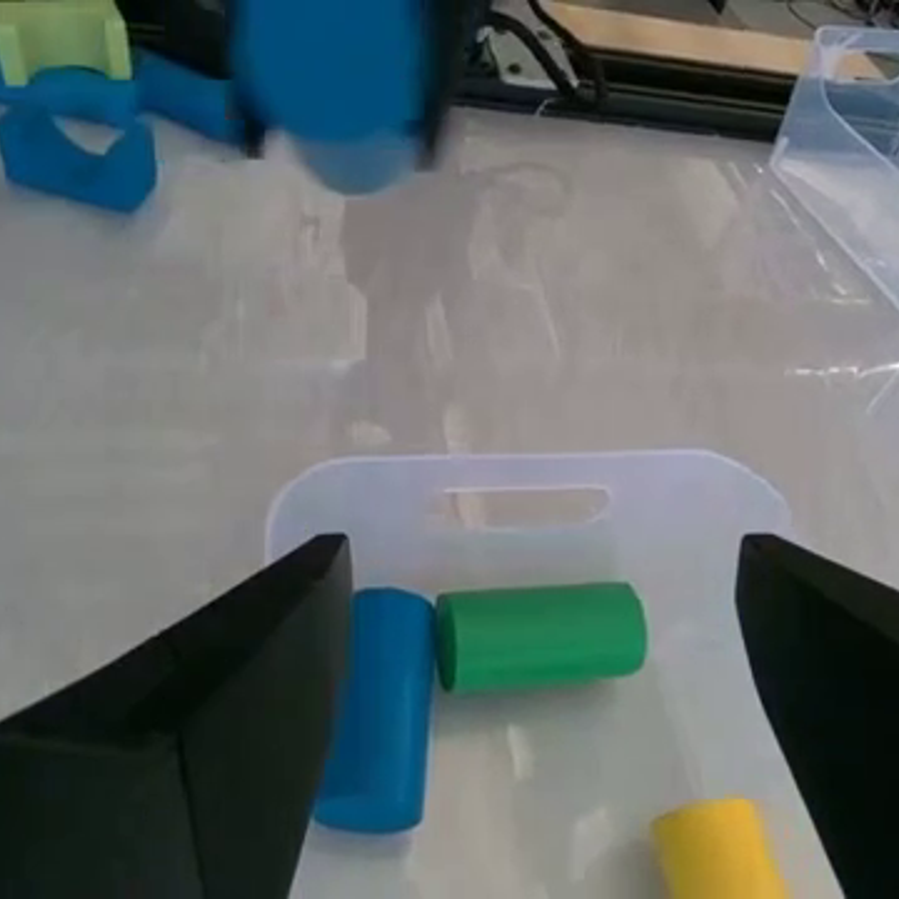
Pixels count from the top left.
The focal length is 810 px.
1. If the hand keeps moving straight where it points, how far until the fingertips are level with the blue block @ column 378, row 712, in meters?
0.080 meters
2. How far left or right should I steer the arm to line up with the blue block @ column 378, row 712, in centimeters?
3.4 centimeters to the left
